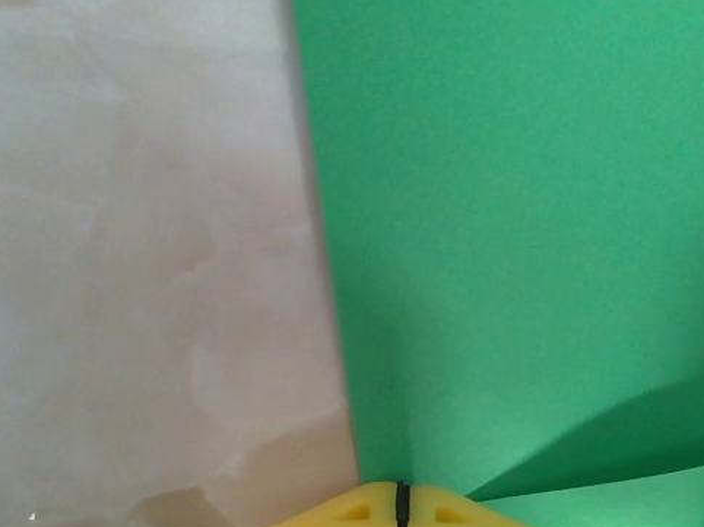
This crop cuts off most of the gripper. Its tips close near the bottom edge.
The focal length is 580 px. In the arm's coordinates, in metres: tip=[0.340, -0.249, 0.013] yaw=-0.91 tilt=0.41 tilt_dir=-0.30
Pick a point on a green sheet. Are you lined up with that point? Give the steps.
Green sheet: at (571, 140)
Where the gripper would land: (400, 511)
Error right in the picture ~ 0.027 m
Error up in the picture ~ 0.059 m
Picture right, in the arm's axes = (cos(yaw), sin(yaw)) = (cos(-0.91), sin(-0.91)) = (0.614, -0.790)
Picture up, in the arm's axes = (-sin(yaw), cos(yaw)) = (0.790, 0.614)
Move = error right * picture right + error up * picture up = 0.027 * (0.614, -0.790) + 0.059 * (0.790, 0.614) = (0.063, 0.015) m
Target = tip + move = (0.340, -0.249) + (0.063, 0.015) = (0.403, -0.234) m
Length of the move = sqrt(0.063**2 + 0.015**2) = 0.065 m
Lined up (within 0.02 m)? 0.065 >= 0.02, so no
